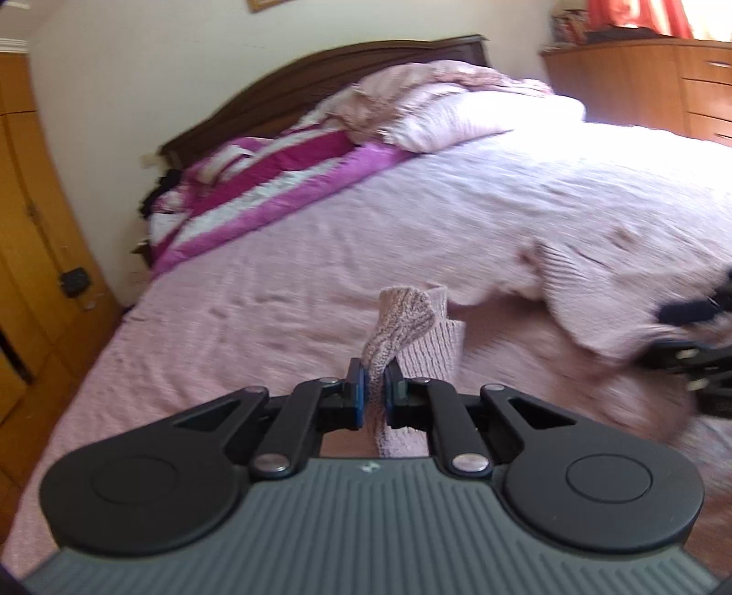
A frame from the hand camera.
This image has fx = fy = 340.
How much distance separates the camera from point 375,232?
622 mm
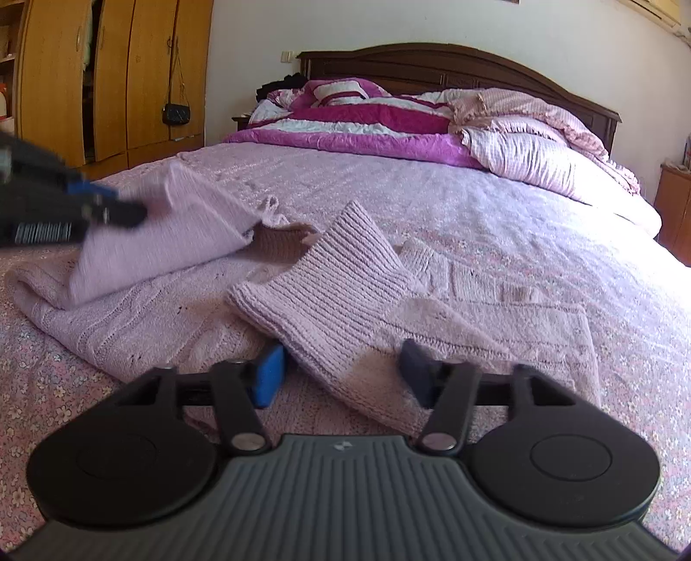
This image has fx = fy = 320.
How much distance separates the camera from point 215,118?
2372 mm
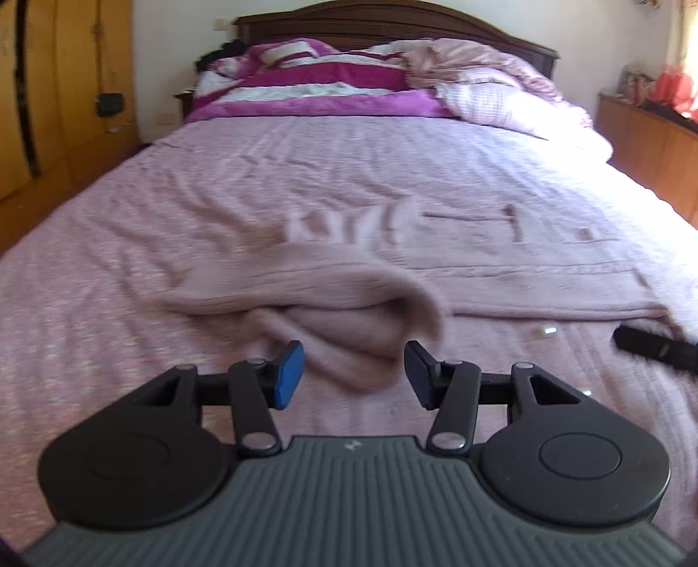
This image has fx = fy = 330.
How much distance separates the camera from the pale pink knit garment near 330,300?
210 mm
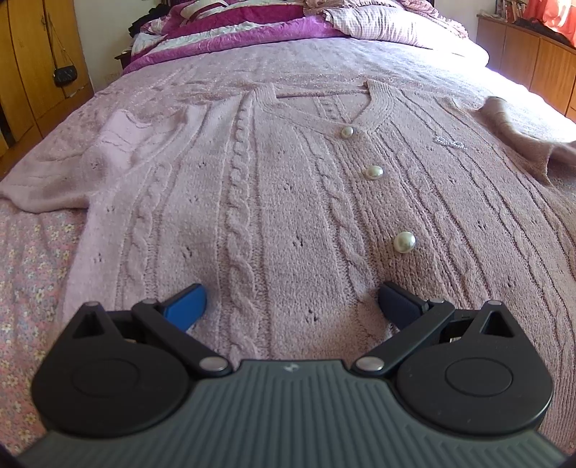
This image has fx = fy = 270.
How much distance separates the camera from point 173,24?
1331 mm
